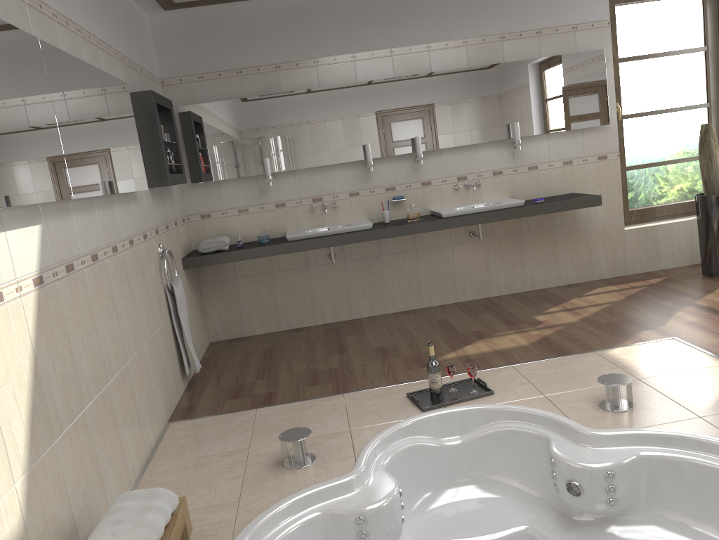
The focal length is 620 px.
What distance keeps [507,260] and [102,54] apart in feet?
11.3

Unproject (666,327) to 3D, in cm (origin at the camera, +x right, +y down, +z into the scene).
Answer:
(194, 36, 392)

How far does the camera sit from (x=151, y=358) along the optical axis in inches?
134

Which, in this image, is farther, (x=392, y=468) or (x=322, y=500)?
(x=392, y=468)

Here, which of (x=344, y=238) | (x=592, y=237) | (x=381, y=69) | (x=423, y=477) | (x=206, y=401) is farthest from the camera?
(x=592, y=237)

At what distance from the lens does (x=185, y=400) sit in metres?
3.85

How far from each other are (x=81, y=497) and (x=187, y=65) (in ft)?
11.6

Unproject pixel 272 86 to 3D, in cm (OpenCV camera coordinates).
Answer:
(-69, -144, 491)

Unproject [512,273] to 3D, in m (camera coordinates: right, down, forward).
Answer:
(1.31, 0.03, 5.33)

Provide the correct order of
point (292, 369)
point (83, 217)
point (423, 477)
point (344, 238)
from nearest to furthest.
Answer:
point (83, 217), point (423, 477), point (292, 369), point (344, 238)

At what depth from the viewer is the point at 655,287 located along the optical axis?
16.1 feet

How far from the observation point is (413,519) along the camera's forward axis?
9.52 ft

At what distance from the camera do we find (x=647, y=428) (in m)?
2.62

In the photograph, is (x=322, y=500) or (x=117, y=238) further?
(x=117, y=238)

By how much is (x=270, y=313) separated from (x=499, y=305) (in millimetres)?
1881

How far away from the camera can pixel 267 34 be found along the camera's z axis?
4849 mm

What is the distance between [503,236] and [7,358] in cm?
412

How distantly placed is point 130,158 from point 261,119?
5.62ft

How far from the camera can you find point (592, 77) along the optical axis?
5049 mm

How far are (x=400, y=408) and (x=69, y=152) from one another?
1.97 m

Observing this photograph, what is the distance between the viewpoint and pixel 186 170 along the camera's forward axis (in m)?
4.95

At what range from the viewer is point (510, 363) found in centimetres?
368
